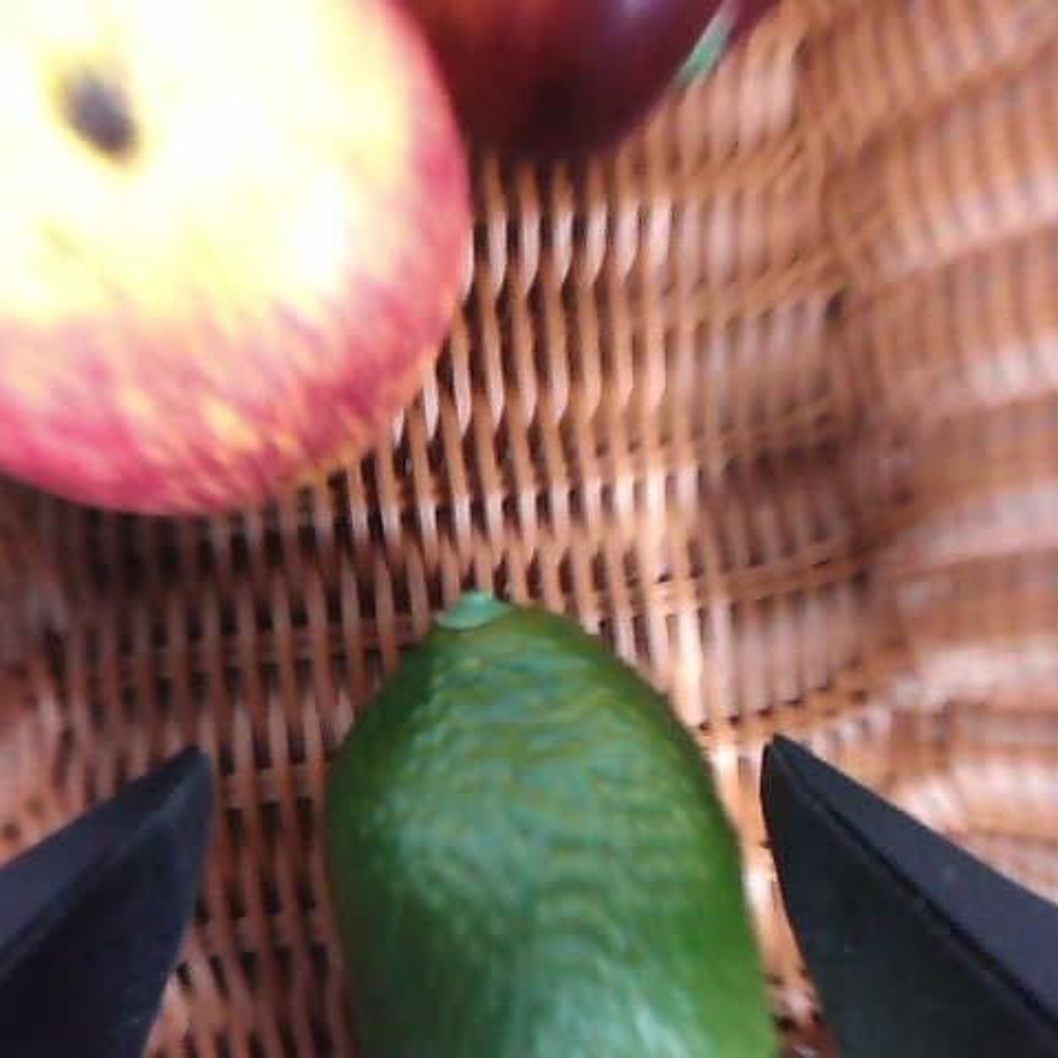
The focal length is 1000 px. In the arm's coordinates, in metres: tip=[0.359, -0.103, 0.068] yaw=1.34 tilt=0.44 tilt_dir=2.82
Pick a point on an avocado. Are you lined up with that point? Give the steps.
Avocado: at (530, 862)
Spot straight below the gripper: (498, 770)
Offset right in the picture ~ 0.002 m
Offset up in the picture ~ -0.008 m
Picture right, in the arm's axes = (cos(yaw), sin(yaw)) = (cos(1.34), sin(1.34)) = (0.229, 0.973)
Picture up, in the arm's axes = (-sin(yaw), cos(yaw)) = (-0.973, 0.229)
Move = offset right * picture right + offset up * picture up = 0.002 * (0.229, 0.973) + (-0.008) * (-0.973, 0.229) = (0.008, 0.000) m
Target = tip + move = (0.359, -0.103) + (0.008, 0.000) = (0.367, -0.103) m
Length of the move = sqrt(0.008**2 + 0.000**2) = 0.008 m
Lined up (within 0.02 m)? 0.008 < 0.02, so yes
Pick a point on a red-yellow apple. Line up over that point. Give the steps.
Red-yellow apple: at (124, 245)
Spot straight below the gripper: (498, 770)
Offset right in the picture ~ -0.038 m
Offset up in the picture ~ 0.055 m
Picture right, in the arm's axes = (cos(yaw), sin(yaw)) = (cos(1.34), sin(1.34)) = (0.229, 0.973)
Picture up, in the arm's axes = (-sin(yaw), cos(yaw)) = (-0.973, 0.229)
Move = offset right * picture right + offset up * picture up = -0.038 * (0.229, 0.973) + 0.055 * (-0.973, 0.229) = (-0.062, -0.024) m
Target = tip + move = (0.359, -0.103) + (-0.062, -0.024) = (0.297, -0.127) m
Length of the move = sqrt((-0.062)**2 + (-0.024)**2) = 0.066 m
Lined up before moving (within 0.02 m)? 0.066 >= 0.02, so no
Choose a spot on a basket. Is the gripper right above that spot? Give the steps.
Basket: at (695, 508)
Spot straight below the gripper: (498, 770)
Offset right in the picture ~ 0.034 m
Offset up in the picture ~ 0.037 m
Picture right, in the arm's axes = (cos(yaw), sin(yaw)) = (cos(1.34), sin(1.34)) = (0.229, 0.973)
Picture up, in the arm's axes = (-sin(yaw), cos(yaw)) = (-0.973, 0.229)
Move = offset right * picture right + offset up * picture up = 0.034 * (0.229, 0.973) + 0.037 * (-0.973, 0.229) = (-0.028, 0.042) m
Target = tip + move = (0.359, -0.103) + (-0.028, 0.042) = (0.331, -0.061) m
Length of the move = sqrt((-0.028)**2 + 0.042**2) = 0.050 m
Lined up (within 0.02 m)? 0.050 >= 0.02, so no
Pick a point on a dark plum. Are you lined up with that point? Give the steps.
Dark plum: at (563, 54)
Spot straight below the gripper: (498, 770)
Offset right in the picture ~ 0.007 m
Offset up in the picture ~ 0.087 m
Picture right, in the arm's axes = (cos(yaw), sin(yaw)) = (cos(1.34), sin(1.34)) = (0.229, 0.973)
Picture up, in the arm's axes = (-sin(yaw), cos(yaw)) = (-0.973, 0.229)
Move = offset right * picture right + offset up * picture up = 0.007 * (0.229, 0.973) + 0.087 * (-0.973, 0.229) = (-0.083, 0.027) m
Target = tip + move = (0.359, -0.103) + (-0.083, 0.027) = (0.276, -0.076) m
Length of the move = sqrt((-0.083)**2 + 0.027**2) = 0.087 m
Lined up (within 0.02 m)? 0.087 >= 0.02, so no
